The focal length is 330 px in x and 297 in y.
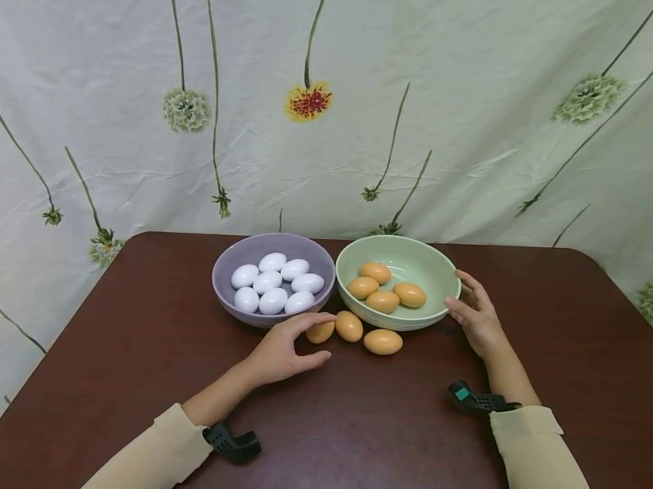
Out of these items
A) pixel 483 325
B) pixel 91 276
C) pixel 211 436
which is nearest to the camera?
pixel 211 436

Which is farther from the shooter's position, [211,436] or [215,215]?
[215,215]

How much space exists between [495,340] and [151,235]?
2.307ft

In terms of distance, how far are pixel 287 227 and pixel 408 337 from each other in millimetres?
347

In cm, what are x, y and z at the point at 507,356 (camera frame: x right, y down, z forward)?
(25.0, 17.4, 47.8)

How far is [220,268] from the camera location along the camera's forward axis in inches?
22.11

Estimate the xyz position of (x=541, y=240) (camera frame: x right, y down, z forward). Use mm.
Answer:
(459, -9, 743)

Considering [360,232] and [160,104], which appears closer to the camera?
[160,104]

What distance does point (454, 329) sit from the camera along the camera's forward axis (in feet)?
1.891

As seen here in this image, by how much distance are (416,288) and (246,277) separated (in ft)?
0.998

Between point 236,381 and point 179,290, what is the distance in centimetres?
30.4

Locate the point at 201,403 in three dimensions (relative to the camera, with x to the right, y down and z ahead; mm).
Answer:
(-148, 209, 376)

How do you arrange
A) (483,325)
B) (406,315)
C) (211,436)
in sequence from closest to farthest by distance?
(211,436), (483,325), (406,315)

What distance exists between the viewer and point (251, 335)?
55.3cm

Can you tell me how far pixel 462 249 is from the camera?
0.768 meters

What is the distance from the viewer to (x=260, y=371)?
39.9cm

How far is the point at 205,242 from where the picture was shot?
0.738 meters

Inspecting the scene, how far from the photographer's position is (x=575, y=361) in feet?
2.195

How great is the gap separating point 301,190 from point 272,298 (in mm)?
244

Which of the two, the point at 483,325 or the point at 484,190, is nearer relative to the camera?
the point at 483,325

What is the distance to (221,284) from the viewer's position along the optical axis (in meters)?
0.555

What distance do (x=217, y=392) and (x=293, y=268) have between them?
0.910 feet

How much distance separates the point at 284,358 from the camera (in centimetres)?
41.5
